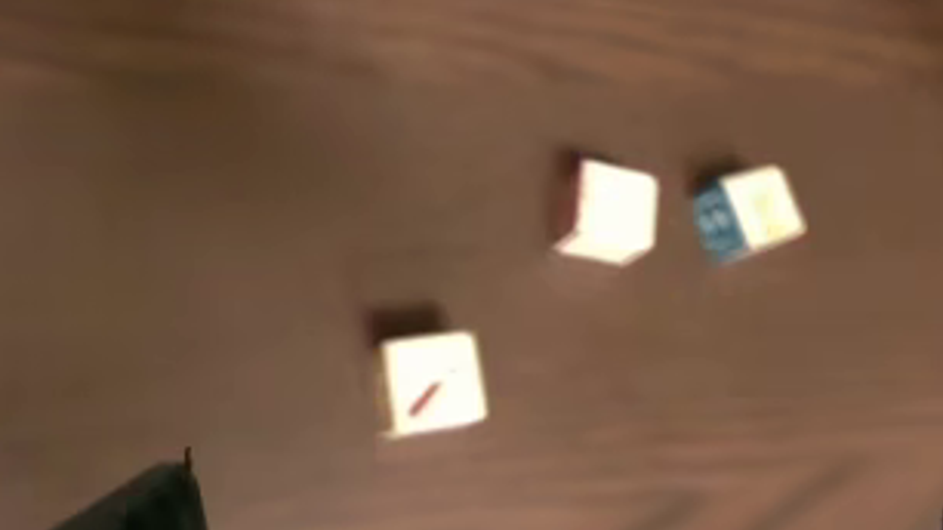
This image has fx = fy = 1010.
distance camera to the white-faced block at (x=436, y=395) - 342mm.
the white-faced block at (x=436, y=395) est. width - 33mm.
